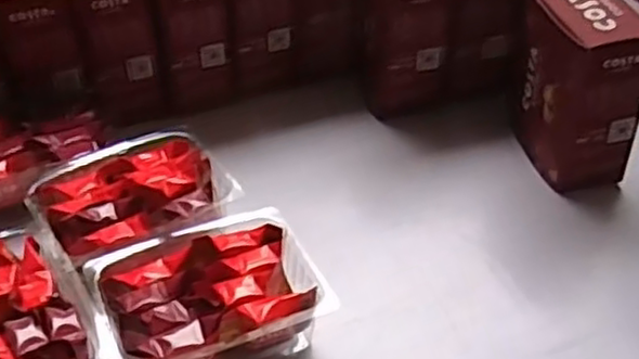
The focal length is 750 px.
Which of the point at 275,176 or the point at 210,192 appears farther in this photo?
the point at 275,176

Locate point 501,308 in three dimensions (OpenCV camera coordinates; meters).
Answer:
(0.112, 0.079, 0.458)

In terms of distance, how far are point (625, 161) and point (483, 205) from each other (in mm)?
103

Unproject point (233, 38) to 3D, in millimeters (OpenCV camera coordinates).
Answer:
(-67, -110, 584)

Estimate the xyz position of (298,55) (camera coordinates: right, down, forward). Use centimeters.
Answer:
(-1.7, -10.2, 61.7)

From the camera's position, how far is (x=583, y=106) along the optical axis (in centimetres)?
49.6

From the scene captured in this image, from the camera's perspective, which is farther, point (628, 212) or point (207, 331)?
point (628, 212)

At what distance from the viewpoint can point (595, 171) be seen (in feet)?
1.740

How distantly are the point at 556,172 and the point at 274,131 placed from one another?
224mm

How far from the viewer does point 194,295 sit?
1.332 feet

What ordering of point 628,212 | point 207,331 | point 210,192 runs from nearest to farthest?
point 207,331, point 210,192, point 628,212

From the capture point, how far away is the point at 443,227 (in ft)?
1.725

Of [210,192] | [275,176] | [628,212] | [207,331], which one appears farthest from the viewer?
[275,176]

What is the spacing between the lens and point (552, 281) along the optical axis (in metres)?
0.479

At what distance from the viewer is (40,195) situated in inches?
18.30

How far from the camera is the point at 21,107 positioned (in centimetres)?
53.5

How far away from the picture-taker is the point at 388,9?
545 mm

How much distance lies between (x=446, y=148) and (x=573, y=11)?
0.492 ft

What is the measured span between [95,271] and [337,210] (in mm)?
198

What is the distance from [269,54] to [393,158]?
0.431ft

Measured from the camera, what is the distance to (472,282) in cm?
47.8

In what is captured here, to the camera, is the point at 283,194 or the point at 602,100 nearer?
the point at 602,100

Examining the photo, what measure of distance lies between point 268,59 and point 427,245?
0.687 feet
